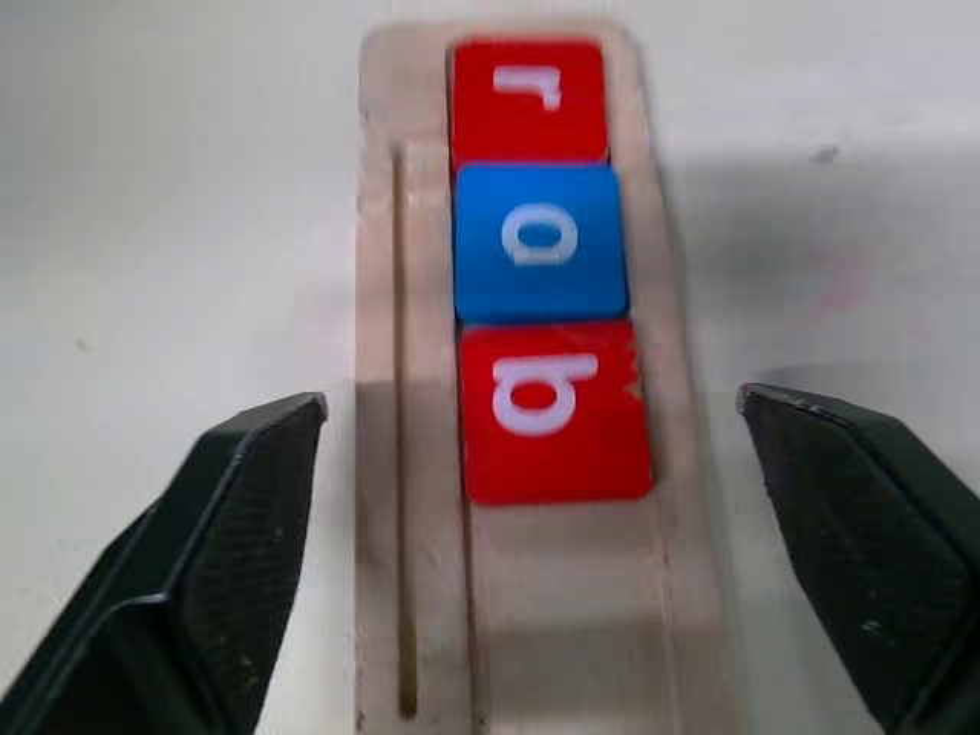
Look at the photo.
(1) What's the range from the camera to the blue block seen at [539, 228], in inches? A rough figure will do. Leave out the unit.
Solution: 5
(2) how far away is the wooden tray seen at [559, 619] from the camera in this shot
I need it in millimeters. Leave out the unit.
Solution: 100
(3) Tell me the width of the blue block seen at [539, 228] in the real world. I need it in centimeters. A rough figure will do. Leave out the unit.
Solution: 3
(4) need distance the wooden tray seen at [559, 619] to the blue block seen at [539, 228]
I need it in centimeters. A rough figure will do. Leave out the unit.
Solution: 7
